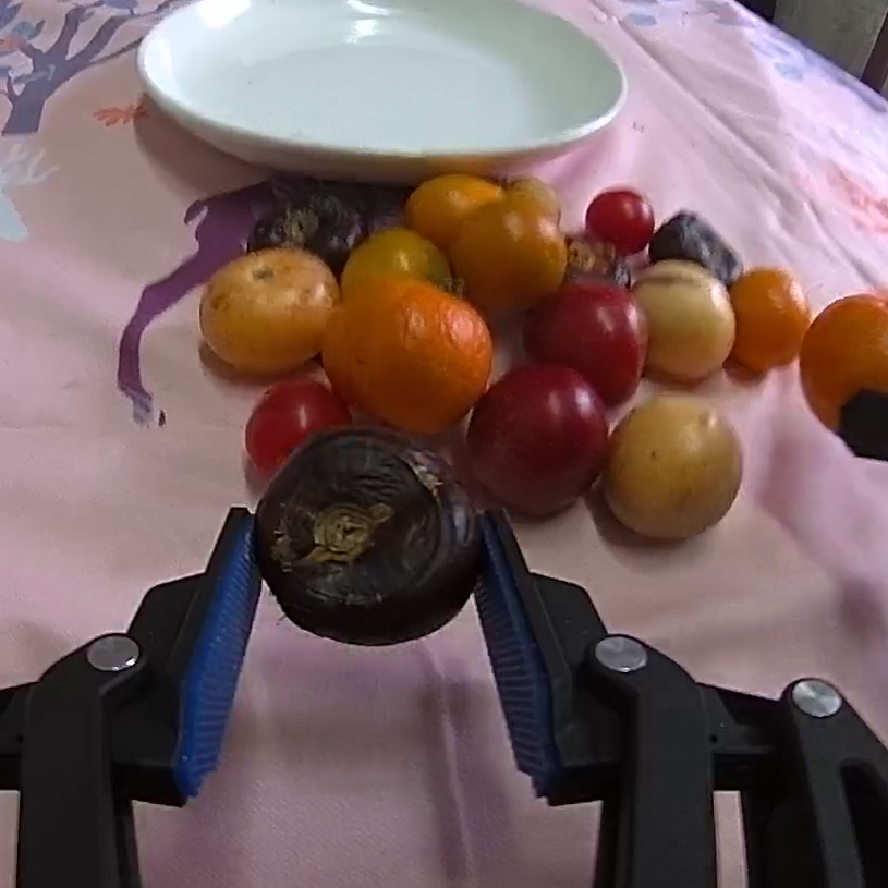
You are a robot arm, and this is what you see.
If detections are sorted by top-left-origin y in ascending order, which comes first, the dark wrinkled fruit @ 364,518 or the orange @ 866,340?
Answer: the orange
For the orange @ 866,340 to come late in a sideways sweep across the picture, which side should the sweep start on, right or left?
Answer: left
If you swept your eyes down from the top edge of the picture, which of the orange @ 866,340 or the dark wrinkled fruit @ 364,518 would you come to first?
Answer: the orange
Were this image turned on its side clockwise, would the orange @ 866,340 be shown below or above the dark wrinkled fruit @ 364,518?
Answer: below
